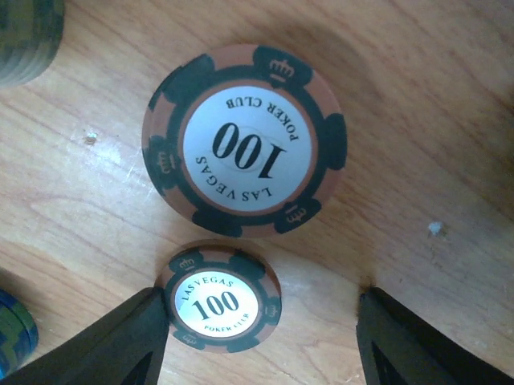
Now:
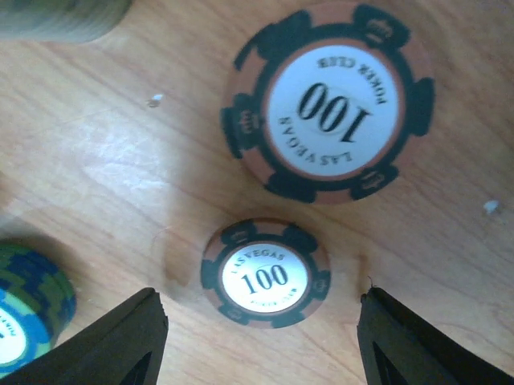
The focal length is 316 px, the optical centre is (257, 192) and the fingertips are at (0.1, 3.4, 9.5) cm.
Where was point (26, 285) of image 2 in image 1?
out of view
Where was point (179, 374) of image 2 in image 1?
out of view
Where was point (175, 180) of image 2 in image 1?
[119, 213]
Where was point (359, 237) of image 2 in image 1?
[307, 262]
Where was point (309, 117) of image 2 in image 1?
[225, 155]
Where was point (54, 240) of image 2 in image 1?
[9, 273]
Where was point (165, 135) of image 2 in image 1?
[105, 170]
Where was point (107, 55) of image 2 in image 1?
[39, 97]
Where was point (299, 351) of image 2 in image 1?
[262, 374]
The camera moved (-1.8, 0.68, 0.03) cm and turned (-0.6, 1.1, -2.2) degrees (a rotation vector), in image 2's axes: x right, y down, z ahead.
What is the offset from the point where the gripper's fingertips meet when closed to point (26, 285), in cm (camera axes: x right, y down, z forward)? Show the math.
Same point in image 1: out of view, so can't triangulate
Depth by eye ≈ 9.0 cm
Right of the camera = (x - centre x) * depth / focal length = (26 - 257) * 9.0 / 316 = -6.6 cm
Down from the camera = (y - centre y) * depth / focal length = (285 - 192) * 9.0 / 316 = 2.6 cm
Offset = (right, down, depth) - fingertips = (-6.6, 2.6, 9.0) - (0.1, 3.4, 9.5) = (-6.7, -0.8, -0.5) cm
Between the fingers? no
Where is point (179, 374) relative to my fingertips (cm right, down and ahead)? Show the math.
Same point in image 1: out of view, so can't triangulate
Depth by eye ≈ 11.8 cm
Right of the camera = (x - centre x) * depth / focal length = (179 - 257) * 11.8 / 316 = -2.9 cm
Down from the camera = (y - centre y) * depth / focal length = (374 - 192) * 11.8 / 316 = 6.8 cm
Offset = (right, down, depth) - fingertips = (-2.9, 6.8, 11.8) - (0.1, 3.4, 9.5) = (-3.0, 3.4, 2.3) cm
Between the fingers? no
